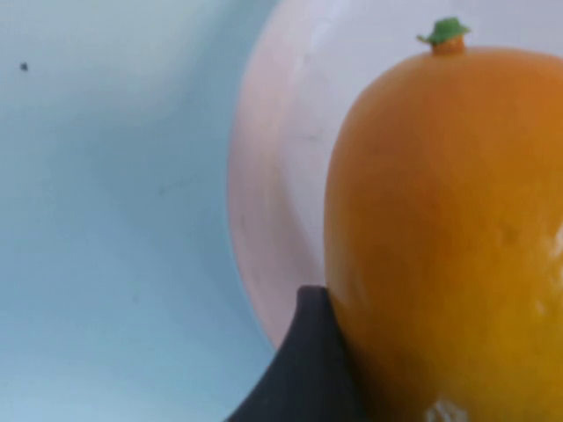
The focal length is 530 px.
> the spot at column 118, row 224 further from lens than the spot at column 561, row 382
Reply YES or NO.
YES.
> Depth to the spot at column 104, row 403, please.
20 centimeters.
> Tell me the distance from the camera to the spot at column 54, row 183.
19 centimeters.
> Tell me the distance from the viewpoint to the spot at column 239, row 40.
18 centimeters.
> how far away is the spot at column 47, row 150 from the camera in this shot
19 centimeters.
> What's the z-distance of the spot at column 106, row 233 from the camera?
19 centimeters.
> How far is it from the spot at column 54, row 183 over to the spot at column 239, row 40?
8 centimeters.
